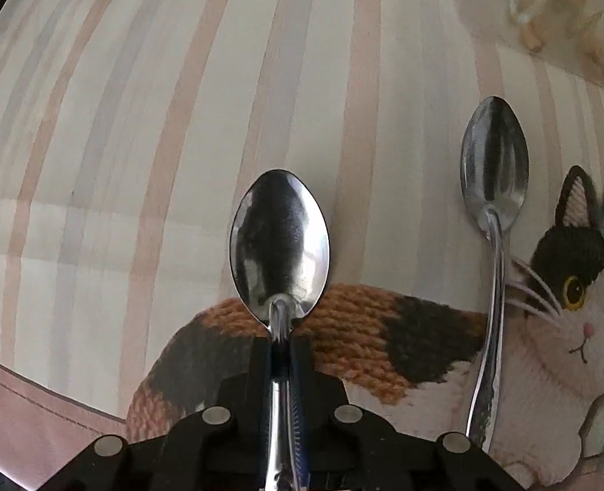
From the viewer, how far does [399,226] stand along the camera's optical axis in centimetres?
13.1

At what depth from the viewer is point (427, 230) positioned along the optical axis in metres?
0.13

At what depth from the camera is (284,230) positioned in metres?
0.12

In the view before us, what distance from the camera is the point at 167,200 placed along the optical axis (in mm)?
133

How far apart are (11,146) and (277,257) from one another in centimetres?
16.4

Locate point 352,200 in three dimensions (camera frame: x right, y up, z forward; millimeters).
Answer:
(19, 17, 133)

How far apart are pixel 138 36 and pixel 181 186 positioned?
0.09 metres

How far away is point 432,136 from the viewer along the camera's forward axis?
0.14 metres

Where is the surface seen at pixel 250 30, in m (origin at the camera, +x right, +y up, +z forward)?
(-0.023, 0.103, 0.143)

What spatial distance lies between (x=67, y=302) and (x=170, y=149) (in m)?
0.08

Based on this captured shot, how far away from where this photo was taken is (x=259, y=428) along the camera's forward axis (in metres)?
0.07

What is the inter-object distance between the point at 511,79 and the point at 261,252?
0.15m

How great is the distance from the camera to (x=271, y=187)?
0.393 feet

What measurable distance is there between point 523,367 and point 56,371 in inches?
8.24

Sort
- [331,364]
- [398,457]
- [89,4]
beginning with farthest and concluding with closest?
[89,4], [331,364], [398,457]

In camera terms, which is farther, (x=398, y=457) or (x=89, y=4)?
(x=89, y=4)

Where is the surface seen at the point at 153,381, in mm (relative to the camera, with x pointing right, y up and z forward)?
(-59, -55, 124)

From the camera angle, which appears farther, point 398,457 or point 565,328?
point 565,328

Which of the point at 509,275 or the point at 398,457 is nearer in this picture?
the point at 398,457

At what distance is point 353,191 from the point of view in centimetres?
13.3

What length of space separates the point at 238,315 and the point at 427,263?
7.5 cm

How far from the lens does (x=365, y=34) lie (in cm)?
14.3

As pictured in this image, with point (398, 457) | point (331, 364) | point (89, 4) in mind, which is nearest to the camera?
point (398, 457)
